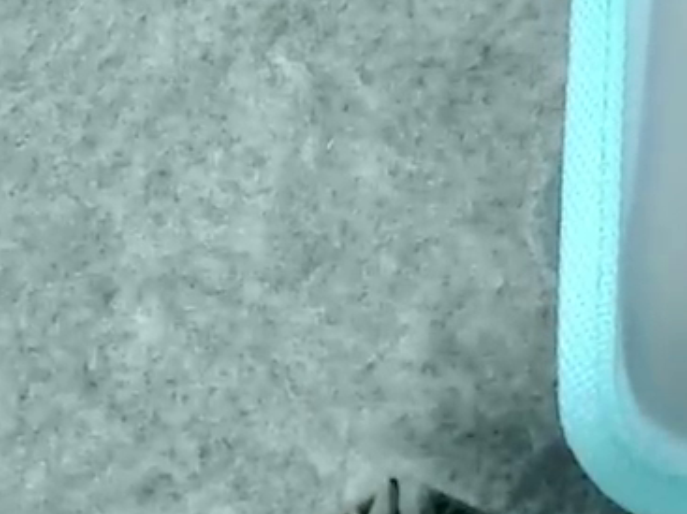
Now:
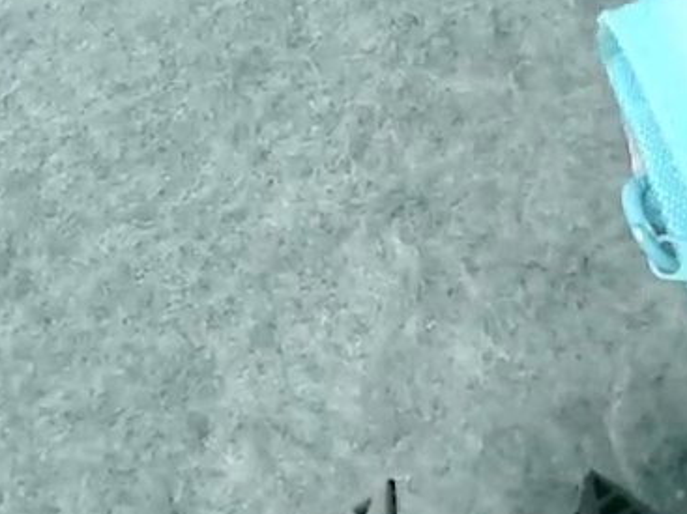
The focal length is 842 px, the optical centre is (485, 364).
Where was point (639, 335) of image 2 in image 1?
[551, 122]
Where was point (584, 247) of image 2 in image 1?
[484, 35]
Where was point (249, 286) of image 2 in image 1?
[136, 135]
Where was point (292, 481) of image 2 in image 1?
[206, 331]
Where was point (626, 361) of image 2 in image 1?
[540, 154]
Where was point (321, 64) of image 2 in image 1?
out of view
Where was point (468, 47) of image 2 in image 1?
out of view
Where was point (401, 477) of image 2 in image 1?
[318, 310]
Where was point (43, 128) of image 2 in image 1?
out of view
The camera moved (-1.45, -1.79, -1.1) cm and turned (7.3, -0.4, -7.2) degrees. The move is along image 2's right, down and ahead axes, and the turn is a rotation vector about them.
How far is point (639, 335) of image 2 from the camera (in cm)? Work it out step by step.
In image 1: (551, 122)
Lens distortion: small
With the camera's turn undone = (551, 122) rotated by (-7.3, 0.4, 7.2) degrees = (577, 244)
Disparity in y = 244 - 335 = -91 px
Pixels from centre = 244 - 364 = -120 px
Depth = (focal length × move down - pixels from centre × move ahead) / disparity = (842 × (-1.79) - (-120) × (-1.1)) / (-91) = (-1507.18 - 132) / (-91) = -1639.18 / (-91) = 18.0 cm
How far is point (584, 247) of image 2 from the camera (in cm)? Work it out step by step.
In image 1: (484, 35)
Lens distortion: small
With the camera's turn undone = (484, 35) rotated by (-7.3, 0.4, 7.2) degrees = (523, 156)
Disparity in y = 156 - 247 = -91 px
Pixels from centre = 156 - 364 = -208 px
Depth = (focal length × move down - pixels from centre × move ahead) / disparity = (842 × (-1.79) - (-208) × (-1.1)) / (-91) = (-1507.18 - 228.8) / (-91) = -1735.98 / (-91) = 19.1 cm
